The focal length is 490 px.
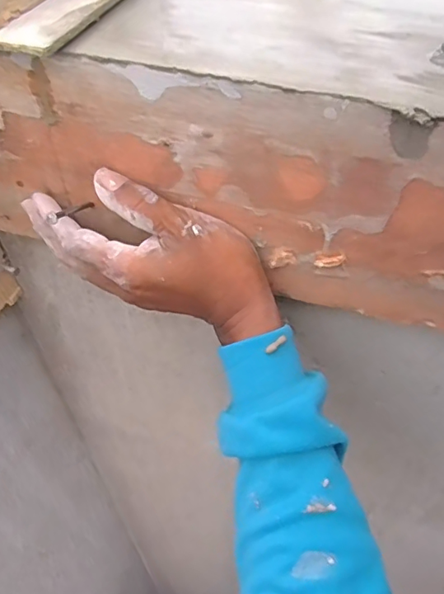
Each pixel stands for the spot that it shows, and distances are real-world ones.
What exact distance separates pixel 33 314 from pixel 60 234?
8.69 inches

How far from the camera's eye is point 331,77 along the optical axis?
237mm

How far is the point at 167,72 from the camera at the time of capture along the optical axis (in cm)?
24.1

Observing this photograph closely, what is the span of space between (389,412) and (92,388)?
33.9 cm

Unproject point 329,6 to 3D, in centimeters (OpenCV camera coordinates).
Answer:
(6.0, -16.4, 28.6)

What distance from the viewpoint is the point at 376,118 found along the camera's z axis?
0.761 ft

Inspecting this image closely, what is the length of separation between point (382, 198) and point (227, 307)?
106mm

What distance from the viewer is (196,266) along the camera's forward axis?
29.0 centimetres

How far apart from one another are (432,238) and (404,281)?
3.8cm

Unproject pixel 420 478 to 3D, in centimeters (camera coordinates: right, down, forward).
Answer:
(20.8, 19.2, 53.1)

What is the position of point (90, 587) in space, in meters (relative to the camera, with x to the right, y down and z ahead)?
(-0.283, 0.620, 1.031)

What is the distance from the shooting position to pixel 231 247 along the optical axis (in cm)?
29.5

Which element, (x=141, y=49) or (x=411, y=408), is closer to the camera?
(x=141, y=49)

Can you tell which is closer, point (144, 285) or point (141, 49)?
point (141, 49)

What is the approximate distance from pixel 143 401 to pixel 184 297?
31.8 centimetres

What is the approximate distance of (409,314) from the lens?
0.330 m

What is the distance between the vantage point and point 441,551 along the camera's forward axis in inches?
27.14

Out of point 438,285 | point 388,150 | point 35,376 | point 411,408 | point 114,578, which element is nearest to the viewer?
point 388,150

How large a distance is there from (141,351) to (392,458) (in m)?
0.279

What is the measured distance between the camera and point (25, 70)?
261 millimetres

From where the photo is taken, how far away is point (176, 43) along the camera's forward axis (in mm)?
252

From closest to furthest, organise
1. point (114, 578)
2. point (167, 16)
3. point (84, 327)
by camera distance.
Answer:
1. point (167, 16)
2. point (84, 327)
3. point (114, 578)

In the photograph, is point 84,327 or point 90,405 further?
point 90,405
